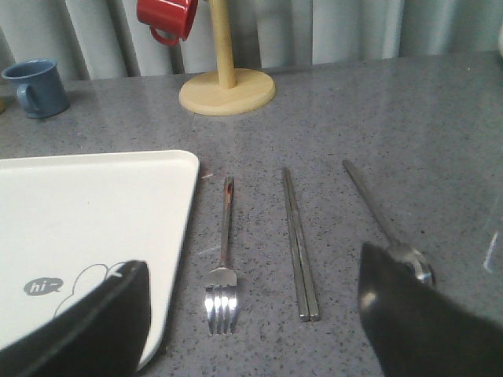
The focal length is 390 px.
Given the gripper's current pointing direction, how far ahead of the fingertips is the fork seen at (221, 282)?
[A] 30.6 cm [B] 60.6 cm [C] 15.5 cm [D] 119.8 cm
C
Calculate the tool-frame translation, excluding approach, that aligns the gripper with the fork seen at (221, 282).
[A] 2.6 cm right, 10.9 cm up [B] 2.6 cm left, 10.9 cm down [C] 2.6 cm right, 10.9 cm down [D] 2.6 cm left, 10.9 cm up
B
